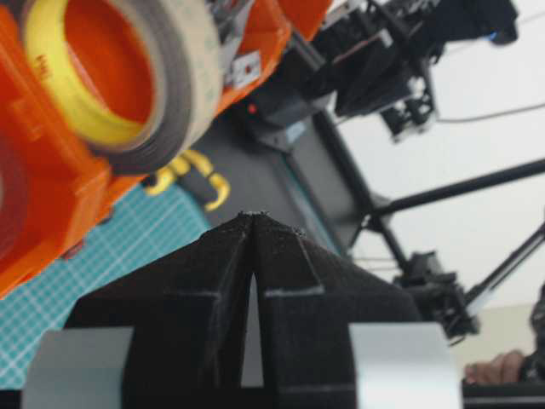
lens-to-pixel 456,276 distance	100.9 cm
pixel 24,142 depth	23.0 cm
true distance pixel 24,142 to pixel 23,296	31.5 cm
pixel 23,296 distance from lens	50.3 cm
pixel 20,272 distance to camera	23.9 cm
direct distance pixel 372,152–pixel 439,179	27.0 cm
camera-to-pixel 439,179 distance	203.8 cm
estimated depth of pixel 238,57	38.8 cm
